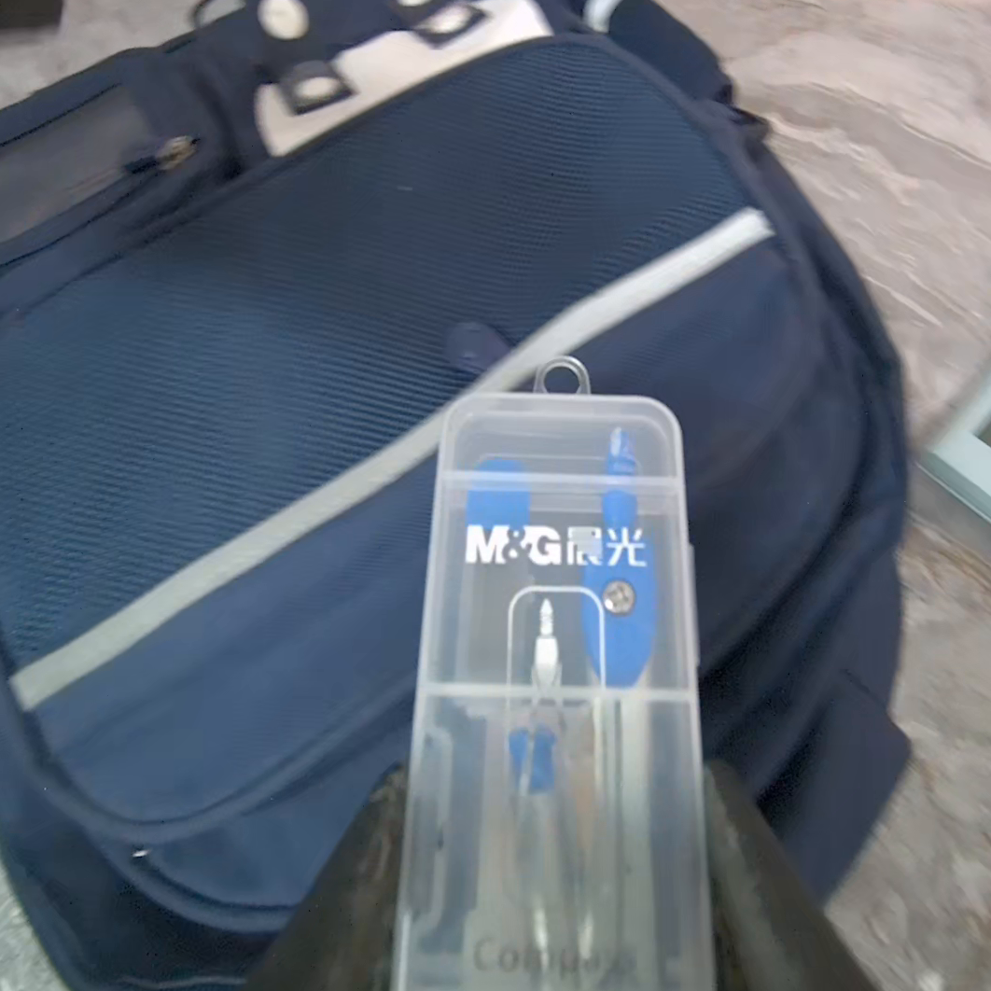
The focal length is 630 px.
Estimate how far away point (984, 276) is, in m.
0.284
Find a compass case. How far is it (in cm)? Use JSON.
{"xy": [560, 631], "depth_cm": 8.7}
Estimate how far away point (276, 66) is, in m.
0.244
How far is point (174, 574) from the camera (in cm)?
16.0
